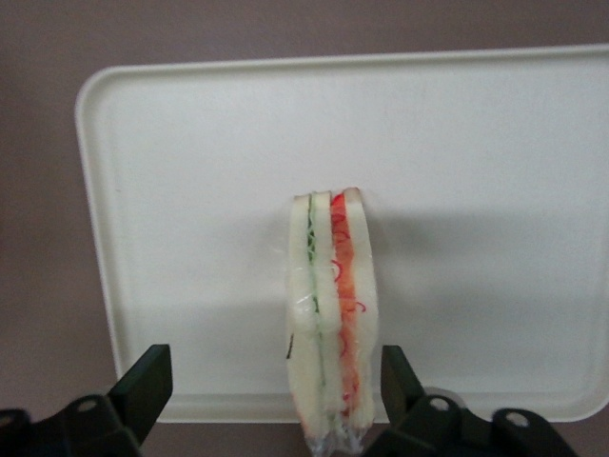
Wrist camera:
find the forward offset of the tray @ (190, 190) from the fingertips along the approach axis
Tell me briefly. Looks like 11.2cm.
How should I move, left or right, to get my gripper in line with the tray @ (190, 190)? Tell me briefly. I'm going with left.
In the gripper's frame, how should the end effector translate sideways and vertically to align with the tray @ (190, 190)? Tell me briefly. Shift 7.0cm left and 6.5cm up.
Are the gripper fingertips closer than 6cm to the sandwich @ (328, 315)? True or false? True.
